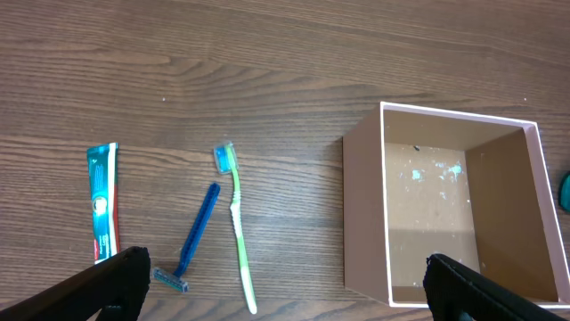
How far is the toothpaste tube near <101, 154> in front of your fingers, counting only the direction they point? Approx. 21.1 centimetres.
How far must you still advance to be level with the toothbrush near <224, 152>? Approx. 23.2 centimetres.
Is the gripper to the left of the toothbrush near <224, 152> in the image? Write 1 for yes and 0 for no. 0
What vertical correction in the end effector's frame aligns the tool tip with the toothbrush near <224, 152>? 6.4 centimetres down.
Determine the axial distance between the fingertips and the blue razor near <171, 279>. Approx. 13.9 centimetres.
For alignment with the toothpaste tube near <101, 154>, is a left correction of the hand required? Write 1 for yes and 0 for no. 1
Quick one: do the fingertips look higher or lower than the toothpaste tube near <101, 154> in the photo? Lower.
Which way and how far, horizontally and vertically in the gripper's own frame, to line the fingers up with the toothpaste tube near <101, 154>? 19.9 centimetres to the left, 5.8 centimetres down.
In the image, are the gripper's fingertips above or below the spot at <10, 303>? Above.
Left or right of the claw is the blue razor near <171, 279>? Left.
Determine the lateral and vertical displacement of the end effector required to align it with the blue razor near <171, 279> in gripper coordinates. 11.6 centimetres to the left, 16.4 centimetres down.
